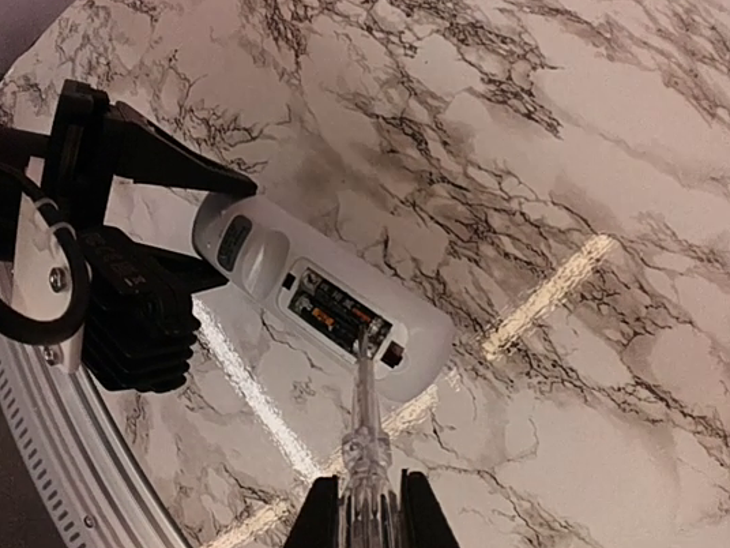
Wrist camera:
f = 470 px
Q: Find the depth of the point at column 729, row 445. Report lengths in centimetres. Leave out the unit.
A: 22.4
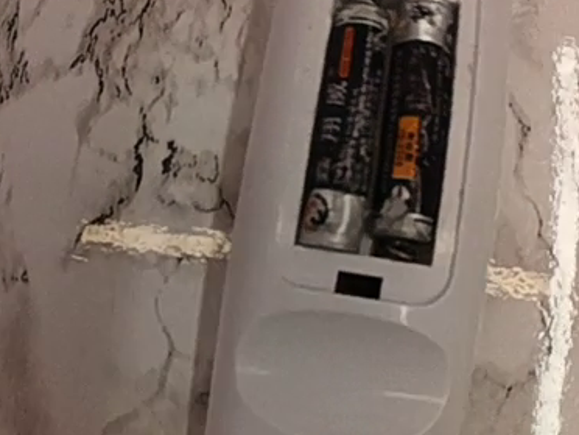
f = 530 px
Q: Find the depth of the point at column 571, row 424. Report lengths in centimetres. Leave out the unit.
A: 9.1
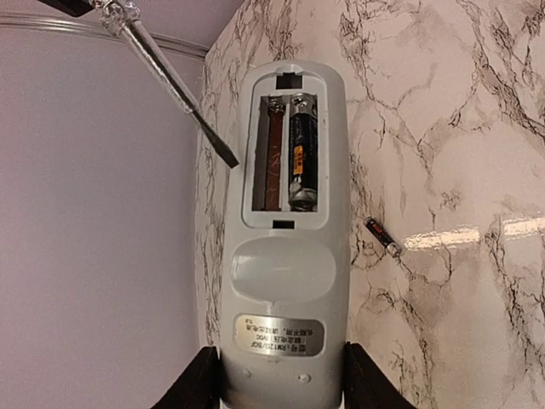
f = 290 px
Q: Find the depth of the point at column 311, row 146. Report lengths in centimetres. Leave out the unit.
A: 9.6
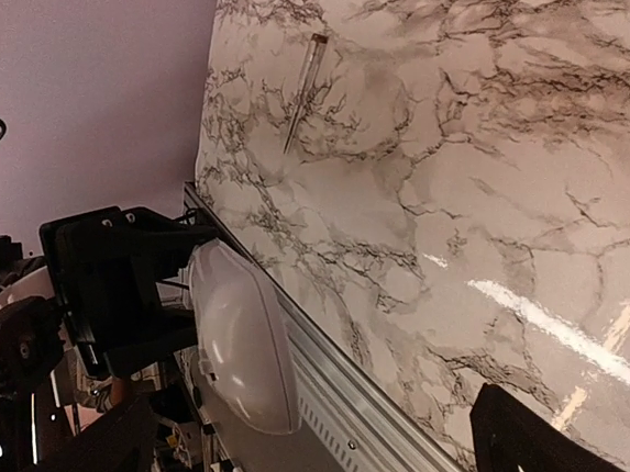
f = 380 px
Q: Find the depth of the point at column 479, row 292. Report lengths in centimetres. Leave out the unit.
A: 21.9
